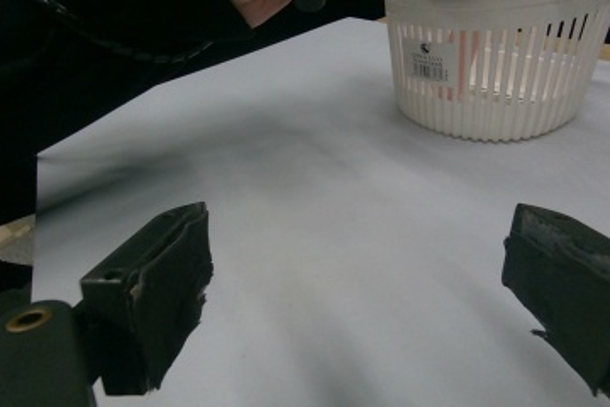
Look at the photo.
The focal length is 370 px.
Query: Which way should the wrist camera pan, right or left, to bring the barcode label near (x=431, y=56) to the middle of the image?
Result: right
Query: To look directly at the white slotted basket near (x=495, y=56), should a person facing the camera head-on turn right or left?
Result: left
